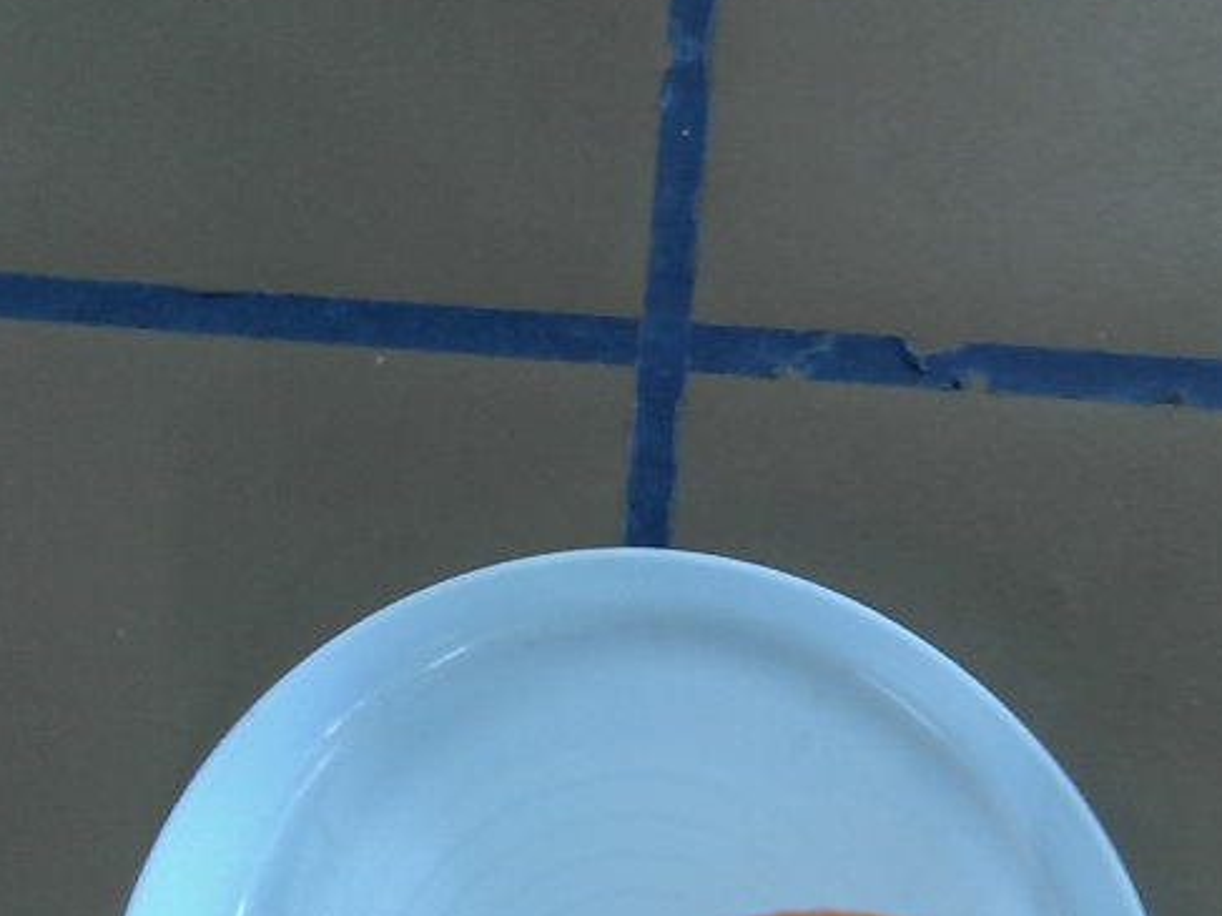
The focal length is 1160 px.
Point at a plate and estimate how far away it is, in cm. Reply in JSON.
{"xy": [565, 764], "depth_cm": 21.9}
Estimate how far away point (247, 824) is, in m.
0.216
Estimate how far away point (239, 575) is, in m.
0.232
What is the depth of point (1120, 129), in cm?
22.6
